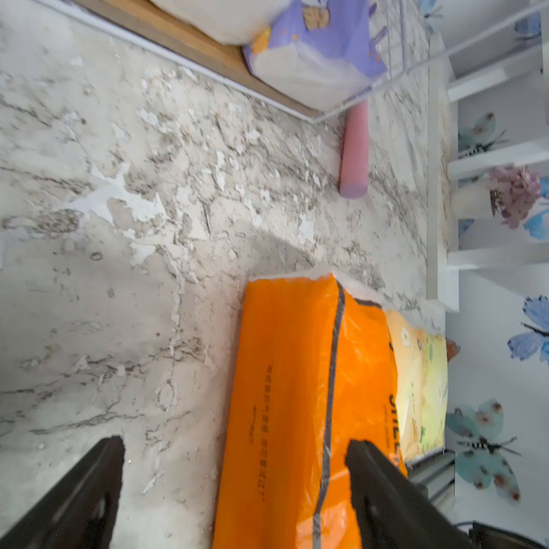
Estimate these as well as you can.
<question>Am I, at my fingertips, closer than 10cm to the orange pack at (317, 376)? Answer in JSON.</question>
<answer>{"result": true}</answer>
